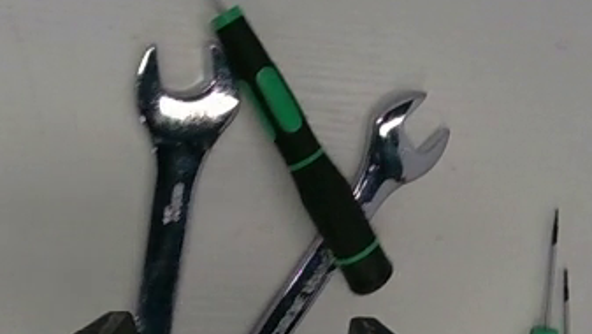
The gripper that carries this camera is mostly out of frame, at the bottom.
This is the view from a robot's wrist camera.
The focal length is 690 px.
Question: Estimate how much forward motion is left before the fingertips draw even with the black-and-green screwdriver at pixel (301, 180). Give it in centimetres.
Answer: 6.9 cm.

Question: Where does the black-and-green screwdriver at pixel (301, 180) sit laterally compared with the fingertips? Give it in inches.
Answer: Right 0.6 in.

